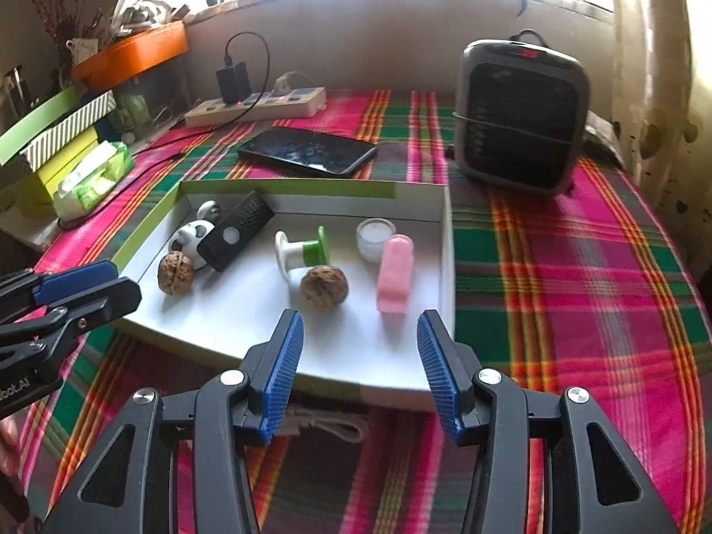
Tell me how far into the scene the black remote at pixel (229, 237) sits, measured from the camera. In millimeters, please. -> about 213 mm
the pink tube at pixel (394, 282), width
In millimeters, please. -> about 19 mm
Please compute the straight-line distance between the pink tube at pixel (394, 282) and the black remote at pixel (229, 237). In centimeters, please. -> about 12.4 cm
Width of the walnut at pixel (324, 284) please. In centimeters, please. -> about 2.6 cm
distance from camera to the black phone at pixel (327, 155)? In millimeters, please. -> about 311 mm
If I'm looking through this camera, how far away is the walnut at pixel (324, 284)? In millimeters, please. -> about 167 mm
